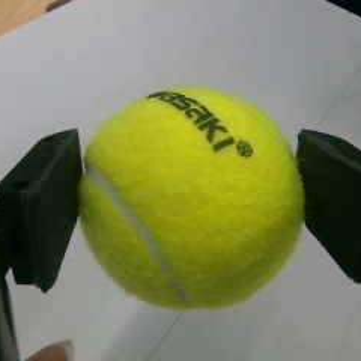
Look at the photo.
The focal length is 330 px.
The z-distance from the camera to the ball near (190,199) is 6.6 centimeters.
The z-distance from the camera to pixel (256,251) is 7.3 centimeters.
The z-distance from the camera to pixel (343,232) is 8.5 centimeters.
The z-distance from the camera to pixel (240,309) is 21.4 centimeters.
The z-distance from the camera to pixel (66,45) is 32.6 centimeters.
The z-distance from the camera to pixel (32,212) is 7.1 centimeters.
